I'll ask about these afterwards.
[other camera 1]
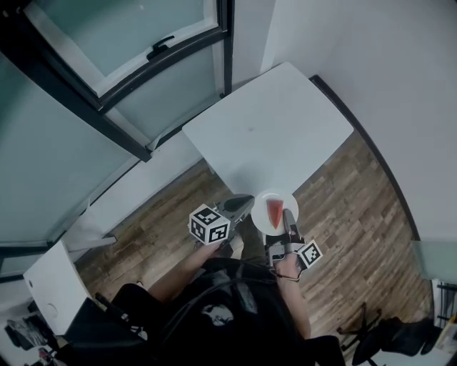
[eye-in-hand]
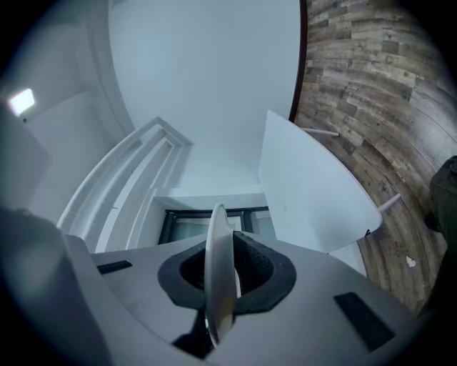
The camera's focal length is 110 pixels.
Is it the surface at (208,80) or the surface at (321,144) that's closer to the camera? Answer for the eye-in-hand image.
The surface at (321,144)

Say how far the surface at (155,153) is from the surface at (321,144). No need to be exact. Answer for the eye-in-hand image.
1655 mm

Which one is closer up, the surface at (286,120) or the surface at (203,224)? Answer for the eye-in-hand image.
The surface at (286,120)

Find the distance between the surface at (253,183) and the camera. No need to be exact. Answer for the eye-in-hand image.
1021 mm

